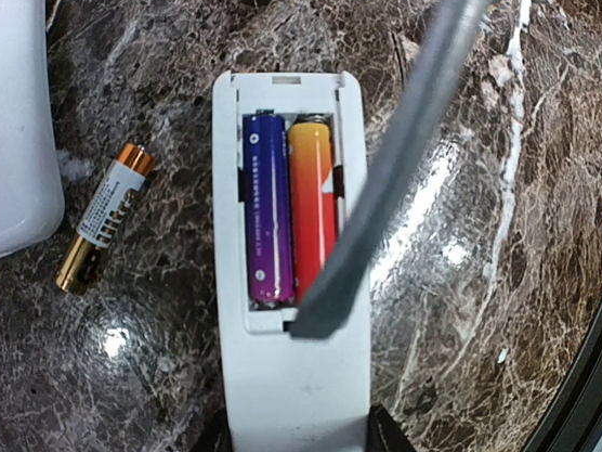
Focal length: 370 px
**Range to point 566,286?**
119 mm.

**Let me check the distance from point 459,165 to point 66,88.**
126 mm.

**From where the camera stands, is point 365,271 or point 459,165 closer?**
Point 365,271.

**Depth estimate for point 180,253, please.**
97 mm.

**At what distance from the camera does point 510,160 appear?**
116 mm.

